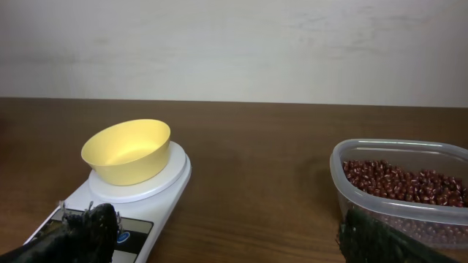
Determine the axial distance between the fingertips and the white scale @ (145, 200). 17.3 centimetres.
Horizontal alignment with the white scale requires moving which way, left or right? Left.
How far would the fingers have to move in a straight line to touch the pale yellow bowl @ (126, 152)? 33.4 centimetres.
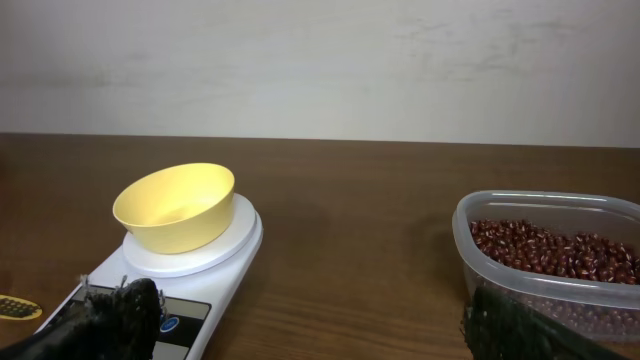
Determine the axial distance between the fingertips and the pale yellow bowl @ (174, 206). 26.2 centimetres.
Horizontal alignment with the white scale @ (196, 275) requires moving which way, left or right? Left.
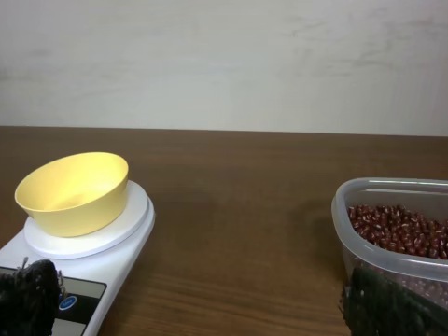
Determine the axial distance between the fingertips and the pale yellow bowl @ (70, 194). 25.9 centimetres.
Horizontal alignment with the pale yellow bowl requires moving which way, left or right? Left.
